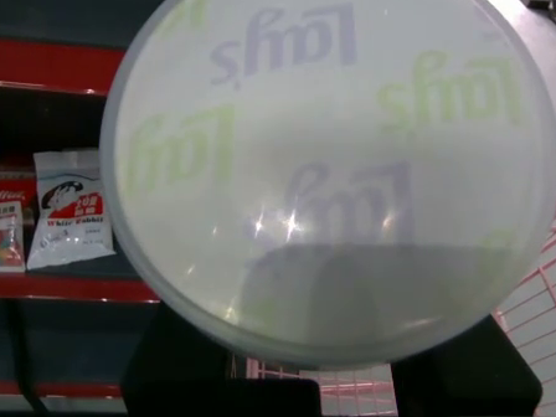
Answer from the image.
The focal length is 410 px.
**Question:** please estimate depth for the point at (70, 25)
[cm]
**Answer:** 36.0 cm.

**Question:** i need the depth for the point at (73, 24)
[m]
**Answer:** 0.363 m.

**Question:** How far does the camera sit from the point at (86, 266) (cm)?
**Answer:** 66.0 cm.

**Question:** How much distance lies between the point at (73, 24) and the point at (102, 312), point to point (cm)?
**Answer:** 82.1 cm.

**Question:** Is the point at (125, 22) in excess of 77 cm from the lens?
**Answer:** No.

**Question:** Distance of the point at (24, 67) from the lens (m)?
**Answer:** 0.348 m.

